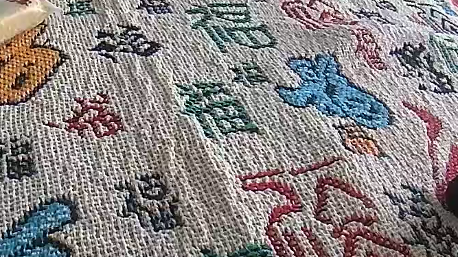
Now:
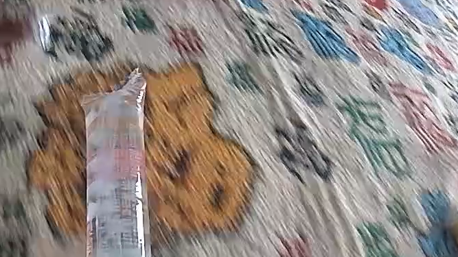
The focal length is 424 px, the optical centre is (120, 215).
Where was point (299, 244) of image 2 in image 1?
[97, 101]
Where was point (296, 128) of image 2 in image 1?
[123, 29]
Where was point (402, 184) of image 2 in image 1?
[260, 53]
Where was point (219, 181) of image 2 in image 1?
[24, 71]
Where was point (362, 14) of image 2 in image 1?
out of view
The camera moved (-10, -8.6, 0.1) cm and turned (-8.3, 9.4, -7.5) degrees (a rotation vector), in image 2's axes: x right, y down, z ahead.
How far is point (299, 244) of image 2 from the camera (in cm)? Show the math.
Match in image 1: (97, 101)
Lens distortion: too large to triangulate
Depth ≈ 15.8 cm
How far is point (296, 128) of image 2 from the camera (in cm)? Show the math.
Match in image 1: (123, 29)
Lens distortion: too large to triangulate
Depth ≈ 18.7 cm
